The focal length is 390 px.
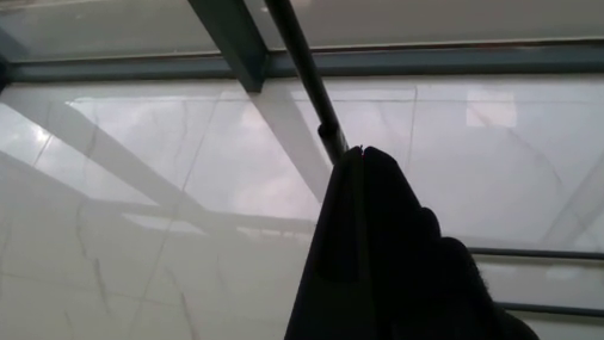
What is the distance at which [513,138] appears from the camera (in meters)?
1.100

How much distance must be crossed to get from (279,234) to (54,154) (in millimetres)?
1012

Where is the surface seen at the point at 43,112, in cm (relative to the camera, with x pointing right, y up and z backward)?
(-107.8, 23.9, -167.6)

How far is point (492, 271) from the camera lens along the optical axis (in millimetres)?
985

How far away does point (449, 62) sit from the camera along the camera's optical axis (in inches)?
48.13

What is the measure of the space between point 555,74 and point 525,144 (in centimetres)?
26.4

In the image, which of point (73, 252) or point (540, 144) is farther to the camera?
point (73, 252)

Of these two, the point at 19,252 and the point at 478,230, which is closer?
the point at 478,230

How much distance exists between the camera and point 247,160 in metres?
1.312

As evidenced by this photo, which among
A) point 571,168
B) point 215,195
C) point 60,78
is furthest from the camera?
point 60,78

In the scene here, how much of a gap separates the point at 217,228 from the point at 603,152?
3.786ft

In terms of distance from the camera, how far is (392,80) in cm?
128.9

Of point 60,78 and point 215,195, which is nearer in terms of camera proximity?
point 215,195

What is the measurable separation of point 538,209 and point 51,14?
73.78 inches

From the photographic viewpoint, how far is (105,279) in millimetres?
1280

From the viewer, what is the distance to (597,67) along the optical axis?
1.090m

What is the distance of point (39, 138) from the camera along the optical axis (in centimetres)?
162.1

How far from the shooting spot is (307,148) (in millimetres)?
1272

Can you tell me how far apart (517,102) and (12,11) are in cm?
192.4

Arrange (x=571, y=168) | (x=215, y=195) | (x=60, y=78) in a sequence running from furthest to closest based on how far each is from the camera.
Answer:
(x=60, y=78) → (x=215, y=195) → (x=571, y=168)

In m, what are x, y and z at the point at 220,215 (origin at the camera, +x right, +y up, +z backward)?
(-0.261, -0.147, -1.260)

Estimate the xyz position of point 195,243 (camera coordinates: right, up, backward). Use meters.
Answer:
(-0.337, -0.235, -1.244)

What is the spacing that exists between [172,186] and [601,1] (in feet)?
4.647
